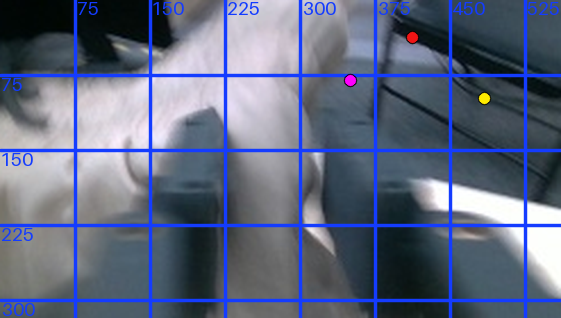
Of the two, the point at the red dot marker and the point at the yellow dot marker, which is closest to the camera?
The point at the red dot marker.
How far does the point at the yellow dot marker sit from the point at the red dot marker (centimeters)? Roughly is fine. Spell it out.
Forty-nine centimetres.
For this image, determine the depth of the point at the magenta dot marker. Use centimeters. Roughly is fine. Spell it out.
One hundred fifty-nine centimetres.
